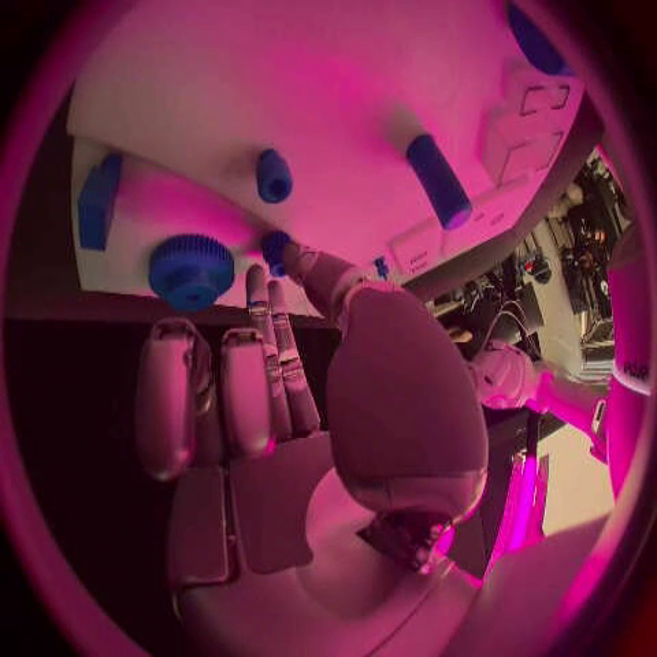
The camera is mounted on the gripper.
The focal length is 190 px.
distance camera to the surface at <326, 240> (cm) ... 14.0
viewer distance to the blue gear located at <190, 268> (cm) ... 9.3
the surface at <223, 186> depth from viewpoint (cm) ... 6.9
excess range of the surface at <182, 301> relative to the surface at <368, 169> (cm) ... 2.5
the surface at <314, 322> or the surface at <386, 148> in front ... surface at <386, 148>
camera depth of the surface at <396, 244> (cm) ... 16.8
